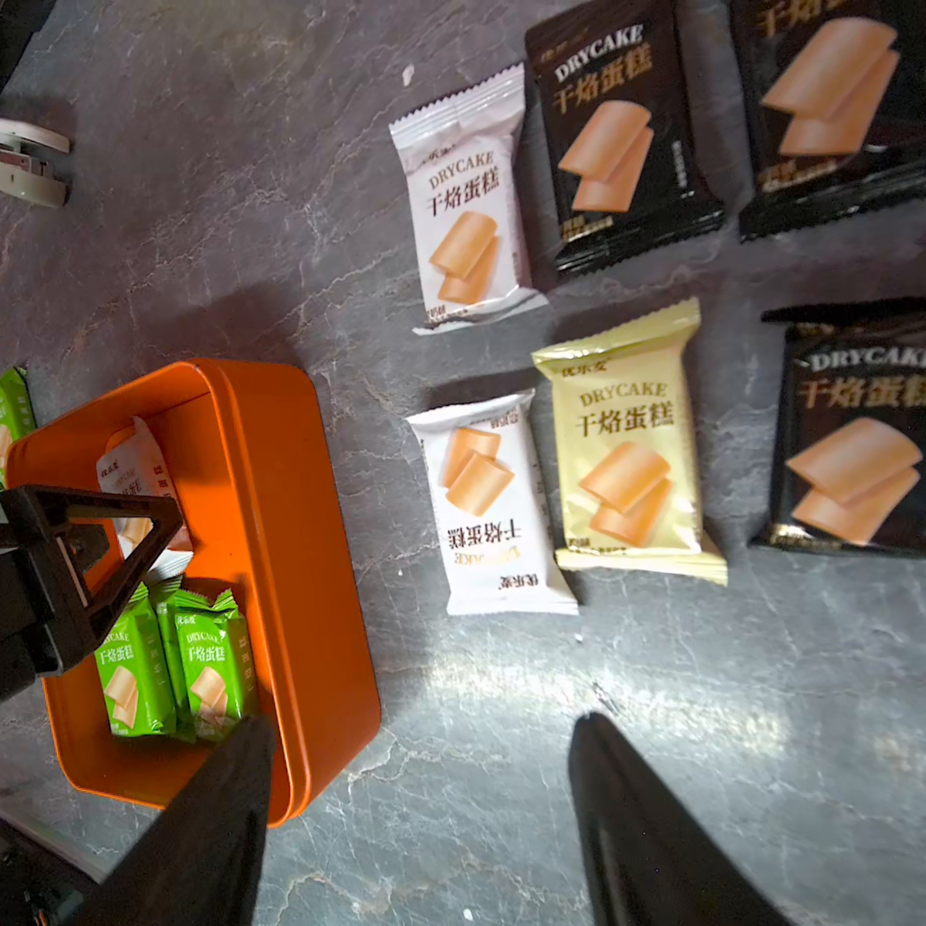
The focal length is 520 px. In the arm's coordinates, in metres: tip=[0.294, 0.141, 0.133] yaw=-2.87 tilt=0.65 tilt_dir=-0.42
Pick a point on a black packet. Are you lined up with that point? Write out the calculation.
Black packet: pixel (606, 49)
Spot straight below the gripper: (581, 575)
Gap right in the picture ≈ 0.009 m
Gap up in the picture ≈ 0.170 m
Picture right, in the arm's axes = (cos(yaw), sin(yaw)) = (cos(-2.87), sin(-2.87)) = (-0.963, -0.268)
Picture up, in the arm's axes = (-sin(yaw), cos(yaw)) = (0.268, -0.963)
Move = gap right × picture right + gap up × picture up = 0.009 × (-0.963, -0.268) + 0.170 × (0.268, -0.963) = (0.037, -0.166) m
Target = tip + move = (0.294, 0.141) + (0.037, -0.166) = (0.331, -0.025) m
Length of the move = √(0.037² + (-0.166)²) = 0.170 m
Lined up (within 0.02 m)? 0.170 ≥ 0.02, so no
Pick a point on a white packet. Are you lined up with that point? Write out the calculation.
White packet: pixel (503, 573)
Spot straight below the gripper: (581, 575)
Gap right in the picture ≈ -0.026 m
Gap up in the picture ≈ 0.000 m
Picture right, in the arm's axes = (cos(yaw), sin(yaw)) = (cos(-2.87), sin(-2.87)) = (-0.963, -0.268)
Picture up, in the arm's axes = (-sin(yaw), cos(yaw)) = (0.268, -0.963)
Move = gap right × picture right + gap up × picture up = -0.026 × (-0.963, -0.268) + 0.000 × (0.268, -0.963) = (0.025, 0.007) m
Target = tip + move = (0.294, 0.141) + (0.025, 0.007) = (0.319, 0.148) m
Length of the move = √(0.025² + 0.007²) = 0.026 m
Lined up (within 0.02 m)? 0.026 ≥ 0.02, so no
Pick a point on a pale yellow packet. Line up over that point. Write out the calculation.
Pale yellow packet: pixel (616, 374)
Spot straight below the gripper: (581, 575)
Gap right in the picture ≈ 0.014 m
Gap up in the picture ≈ 0.071 m
Picture right, in the arm's axes = (cos(yaw), sin(yaw)) = (cos(-2.87), sin(-2.87)) = (-0.963, -0.268)
Picture up, in the arm's axes = (-sin(yaw), cos(yaw)) = (0.268, -0.963)
Move = gap right × picture right + gap up × picture up = 0.014 × (-0.963, -0.268) + 0.071 × (0.268, -0.963) = (0.006, -0.072) m
Target = tip + move = (0.294, 0.141) + (0.006, -0.072) = (0.300, 0.069) m
Length of the move = √(0.006² + (-0.072)²) = 0.072 m
Lined up to begin with (within 0.02 m)? 0.072 ≥ 0.02, so no
